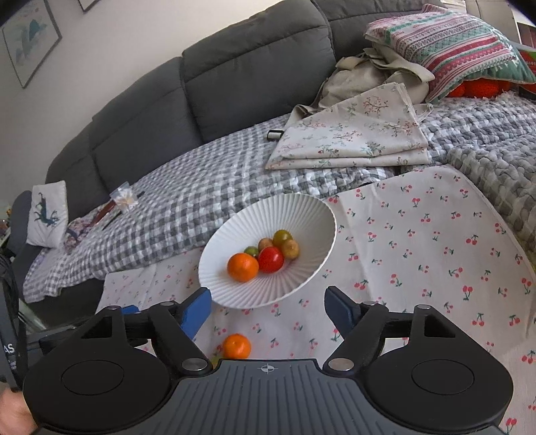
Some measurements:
Can you tell whether the glossy red tomato is broader than 2 cm?
yes

Say the depth of the checked grey blanket seen at (x=192, y=194). Give it in cm.
52.8 cm

Estimate the real-world distance between the glossy red tomato seen at (x=270, y=259) and the cherry-print cloth seen at (x=419, y=236). Give it in cm.
20.5 cm

